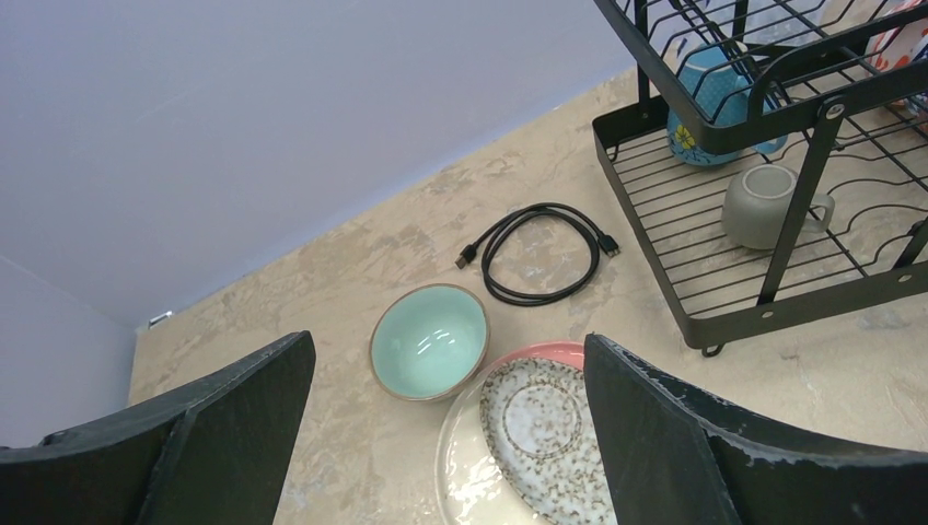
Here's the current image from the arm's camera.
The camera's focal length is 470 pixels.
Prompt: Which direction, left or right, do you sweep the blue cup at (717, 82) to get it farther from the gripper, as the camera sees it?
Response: right

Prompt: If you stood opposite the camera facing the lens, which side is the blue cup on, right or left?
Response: left

